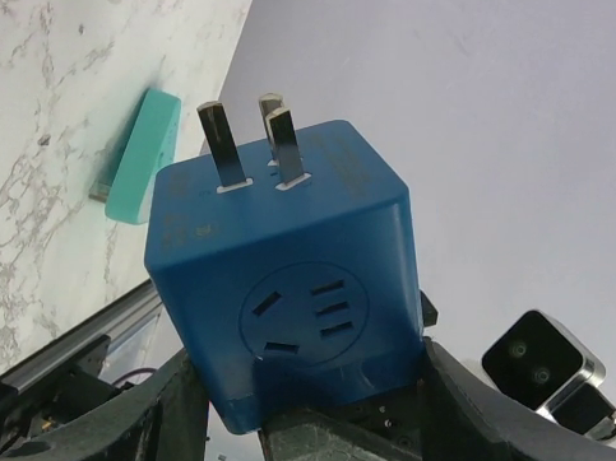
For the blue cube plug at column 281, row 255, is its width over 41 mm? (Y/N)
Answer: Y
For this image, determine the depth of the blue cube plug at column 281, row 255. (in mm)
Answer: ~106 mm
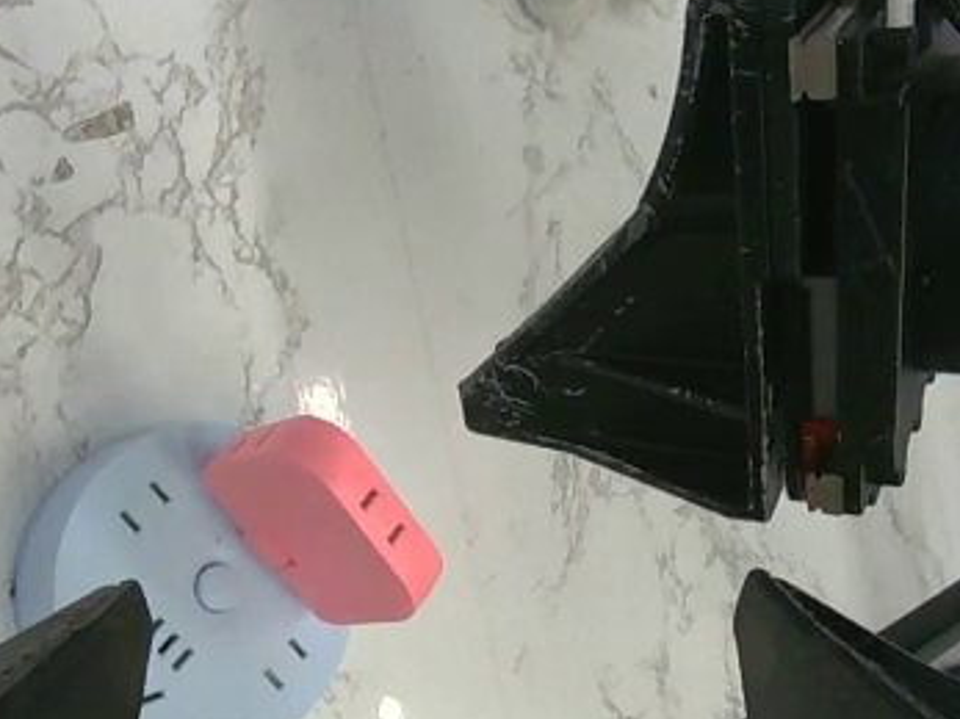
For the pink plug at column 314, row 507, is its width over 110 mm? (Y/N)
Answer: N
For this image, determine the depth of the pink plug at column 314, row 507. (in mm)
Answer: ~293 mm
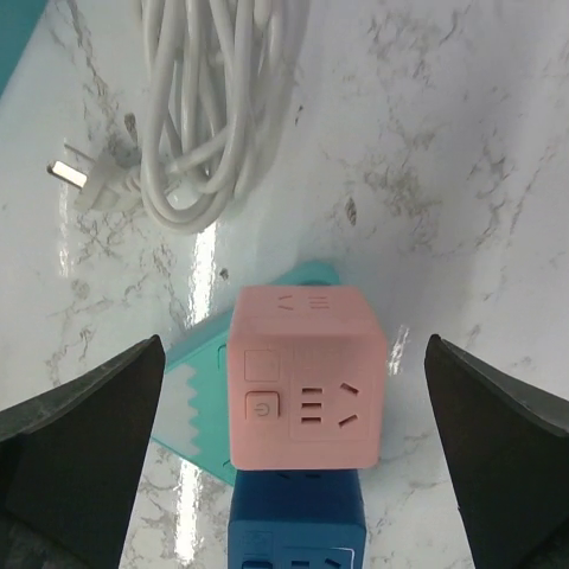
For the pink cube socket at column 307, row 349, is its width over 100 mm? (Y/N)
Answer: N
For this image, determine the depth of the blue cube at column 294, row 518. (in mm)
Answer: ~194 mm
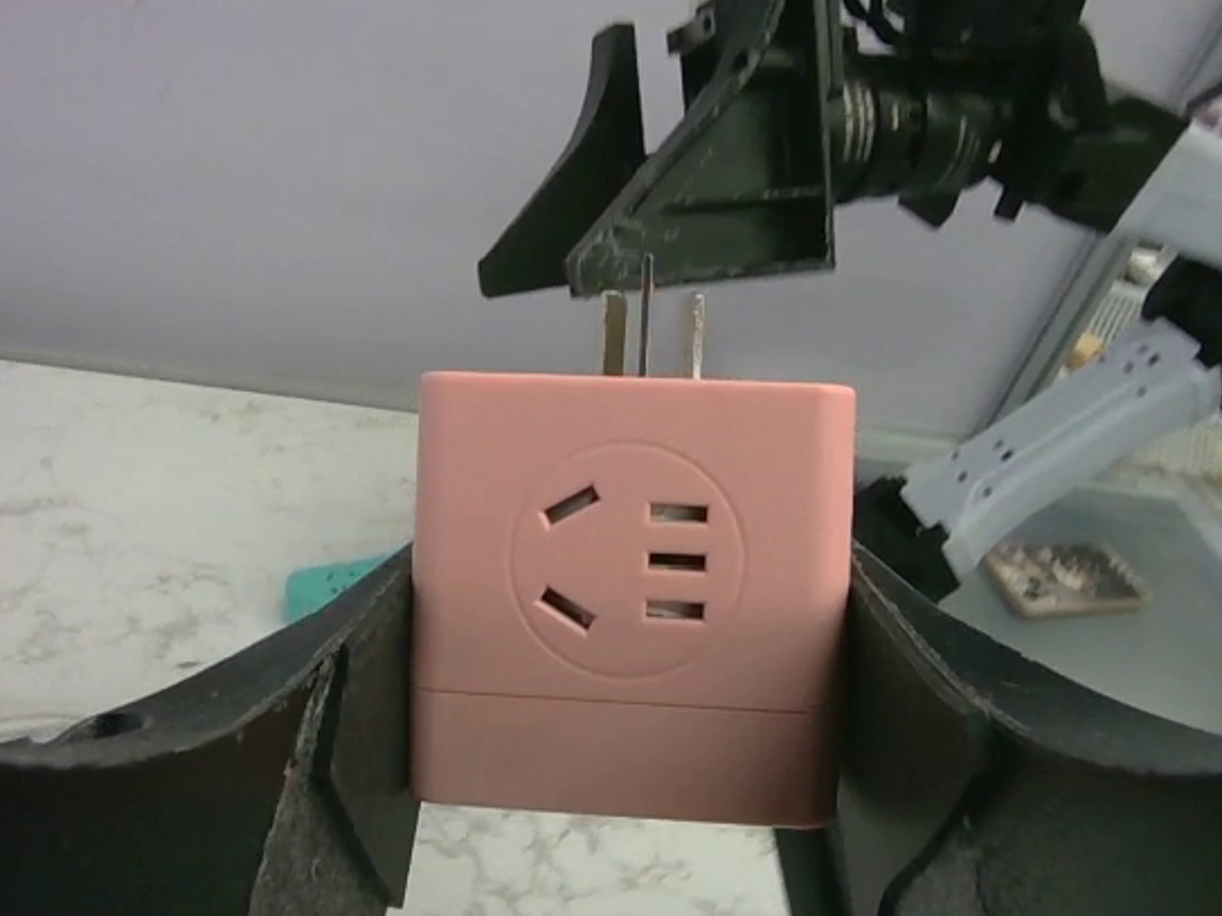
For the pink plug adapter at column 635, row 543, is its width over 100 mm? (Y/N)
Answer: N
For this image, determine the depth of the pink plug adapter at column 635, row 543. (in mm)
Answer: ~116 mm
